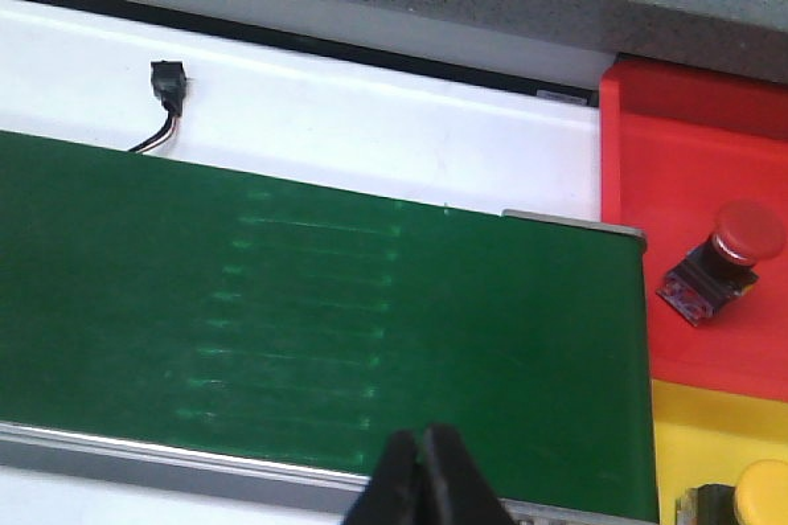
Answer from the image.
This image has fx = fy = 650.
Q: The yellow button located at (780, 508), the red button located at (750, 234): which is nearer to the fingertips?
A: The yellow button
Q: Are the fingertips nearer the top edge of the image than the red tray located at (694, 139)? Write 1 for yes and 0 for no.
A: 0
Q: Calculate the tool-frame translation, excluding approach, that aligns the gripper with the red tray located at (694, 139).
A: Right 19.9 centimetres, up 1.3 centimetres
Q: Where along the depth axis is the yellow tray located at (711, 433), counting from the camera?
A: Approx. 36.8 centimetres
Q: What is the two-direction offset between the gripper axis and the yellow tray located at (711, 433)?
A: Right 16.0 centimetres, down 12.7 centimetres
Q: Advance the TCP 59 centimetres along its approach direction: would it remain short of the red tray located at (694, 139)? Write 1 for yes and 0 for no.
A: 0
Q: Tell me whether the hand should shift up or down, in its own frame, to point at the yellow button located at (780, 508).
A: Down
